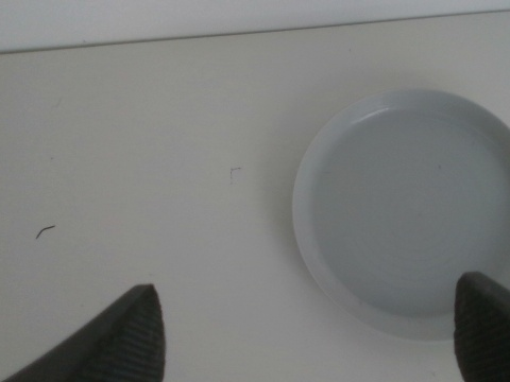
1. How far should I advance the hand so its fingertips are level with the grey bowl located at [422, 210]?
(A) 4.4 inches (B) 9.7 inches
(B)
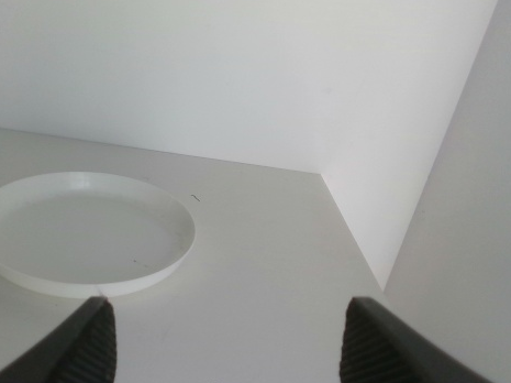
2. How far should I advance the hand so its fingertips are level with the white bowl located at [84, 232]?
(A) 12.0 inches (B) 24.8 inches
(A)
